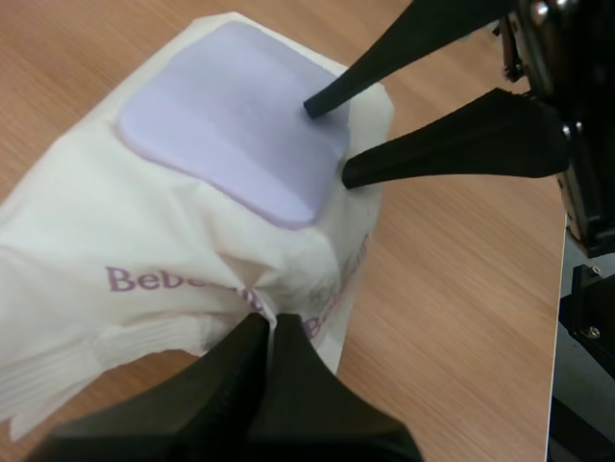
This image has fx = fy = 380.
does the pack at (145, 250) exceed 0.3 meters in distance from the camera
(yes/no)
No
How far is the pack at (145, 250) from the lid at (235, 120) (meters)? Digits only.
0.057
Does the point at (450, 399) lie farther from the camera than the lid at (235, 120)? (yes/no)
Yes
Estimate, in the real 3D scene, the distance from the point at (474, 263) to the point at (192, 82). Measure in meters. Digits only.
0.221
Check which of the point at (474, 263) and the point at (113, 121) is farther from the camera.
point at (474, 263)
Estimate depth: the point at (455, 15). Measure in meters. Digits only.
0.107
